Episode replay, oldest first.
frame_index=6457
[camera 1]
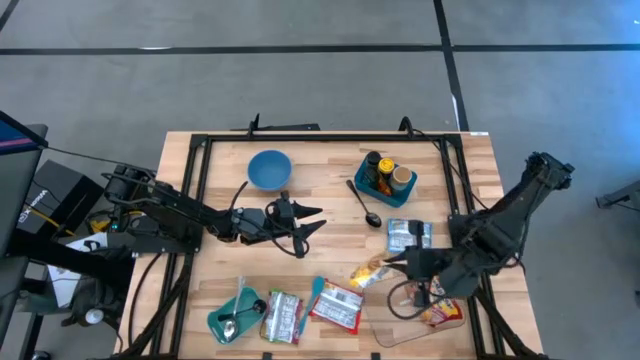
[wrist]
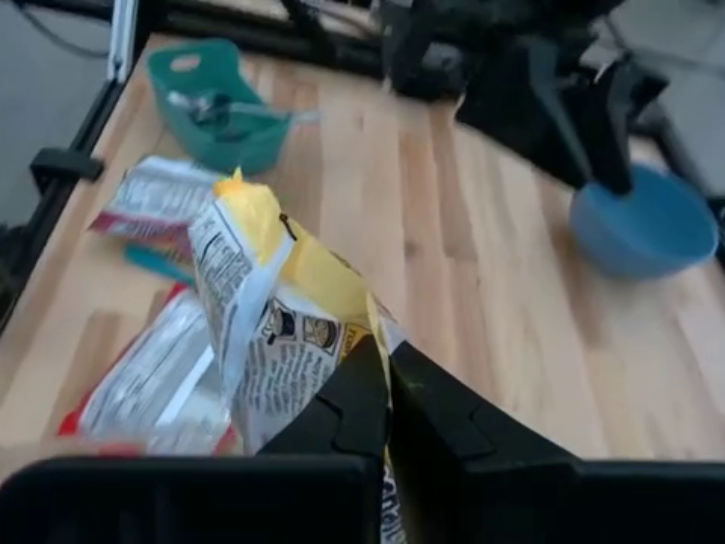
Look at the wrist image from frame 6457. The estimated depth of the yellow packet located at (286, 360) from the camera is 0.121 m.
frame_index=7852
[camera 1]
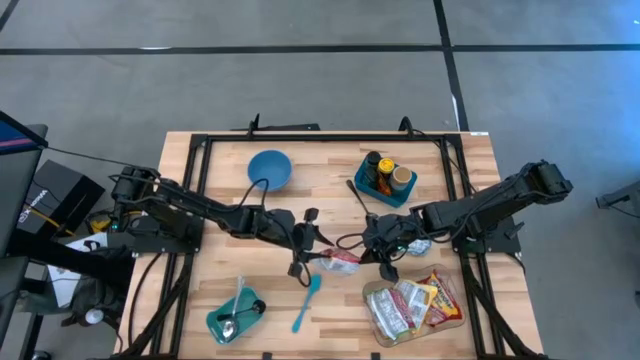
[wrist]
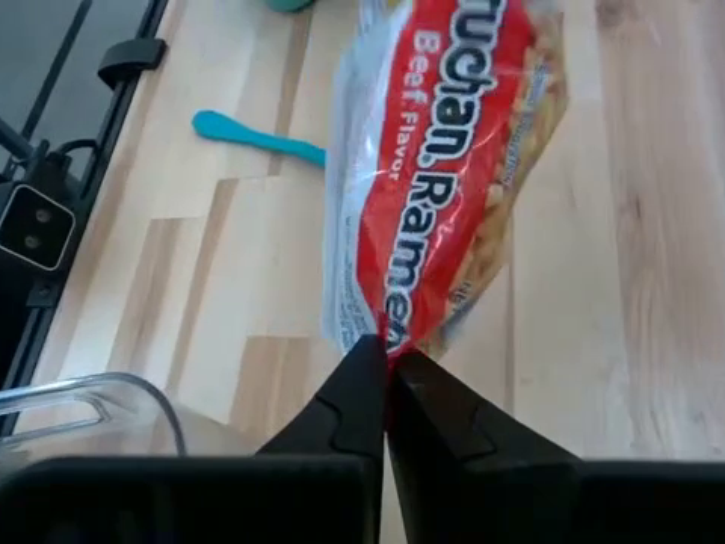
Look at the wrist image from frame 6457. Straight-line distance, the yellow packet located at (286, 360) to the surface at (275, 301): 0.015 m.
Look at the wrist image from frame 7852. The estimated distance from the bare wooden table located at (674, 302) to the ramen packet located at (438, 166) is 0.162 m.
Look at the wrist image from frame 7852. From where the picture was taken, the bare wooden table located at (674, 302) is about 0.209 m away.
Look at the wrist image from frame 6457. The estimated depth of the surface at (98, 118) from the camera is 0.504 m.
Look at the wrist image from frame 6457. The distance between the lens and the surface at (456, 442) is 0.062 m.
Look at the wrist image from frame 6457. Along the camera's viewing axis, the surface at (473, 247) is 0.532 m out.
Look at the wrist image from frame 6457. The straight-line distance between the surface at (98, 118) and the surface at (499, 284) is 0.452 m.
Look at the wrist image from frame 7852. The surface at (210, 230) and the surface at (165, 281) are 0.041 m apart.
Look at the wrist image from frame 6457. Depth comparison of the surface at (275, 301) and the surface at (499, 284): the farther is the surface at (499, 284).
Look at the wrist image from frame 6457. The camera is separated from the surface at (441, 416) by 0.069 m.
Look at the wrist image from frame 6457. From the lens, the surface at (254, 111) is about 0.530 m away.
